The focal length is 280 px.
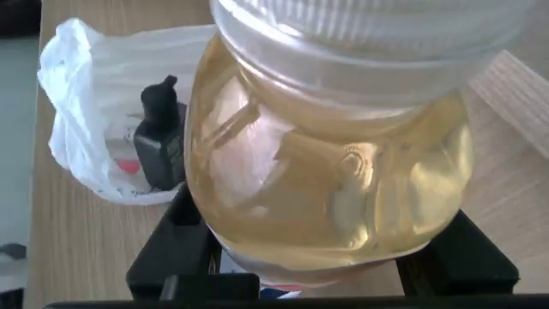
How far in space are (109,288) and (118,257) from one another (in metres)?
0.03

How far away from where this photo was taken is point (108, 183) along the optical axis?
270mm

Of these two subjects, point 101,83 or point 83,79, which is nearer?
point 83,79

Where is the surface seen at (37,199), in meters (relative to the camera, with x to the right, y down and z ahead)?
(-0.249, 0.051, 0.292)

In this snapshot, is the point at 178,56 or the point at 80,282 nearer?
the point at 80,282

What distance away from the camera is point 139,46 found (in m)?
0.35

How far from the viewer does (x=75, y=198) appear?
0.30 metres

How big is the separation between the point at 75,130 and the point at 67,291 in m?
0.15

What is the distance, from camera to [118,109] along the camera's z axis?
37.1 cm

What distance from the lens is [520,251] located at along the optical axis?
10.47 inches

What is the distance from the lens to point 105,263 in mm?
272

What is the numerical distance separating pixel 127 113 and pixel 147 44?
0.10 m

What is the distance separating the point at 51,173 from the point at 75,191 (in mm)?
36

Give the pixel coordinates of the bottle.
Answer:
(330, 167)

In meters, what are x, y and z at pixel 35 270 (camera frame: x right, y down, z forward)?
(-0.220, 0.110, 0.255)

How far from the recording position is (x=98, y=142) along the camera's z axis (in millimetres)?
264

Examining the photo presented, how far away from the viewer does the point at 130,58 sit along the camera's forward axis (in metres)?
0.36
